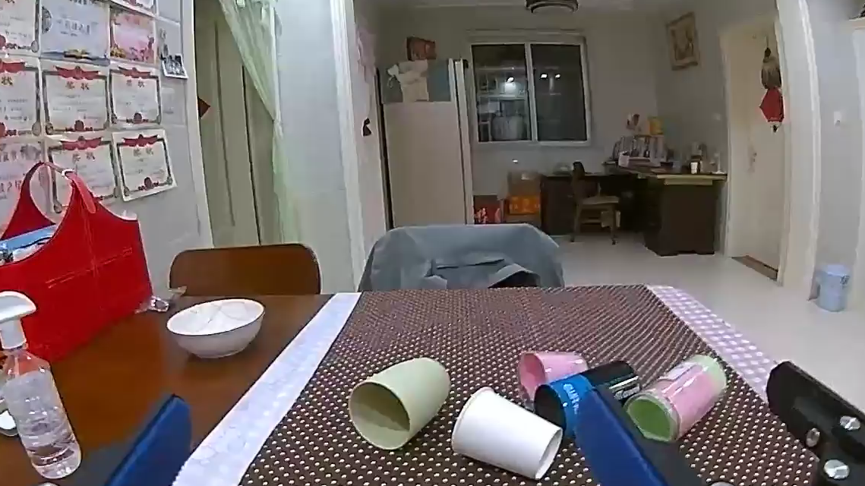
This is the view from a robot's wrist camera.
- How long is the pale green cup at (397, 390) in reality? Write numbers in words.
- Eleven centimetres.
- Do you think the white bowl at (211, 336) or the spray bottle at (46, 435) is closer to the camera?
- The spray bottle.
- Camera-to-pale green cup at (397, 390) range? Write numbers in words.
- Forty-four centimetres.
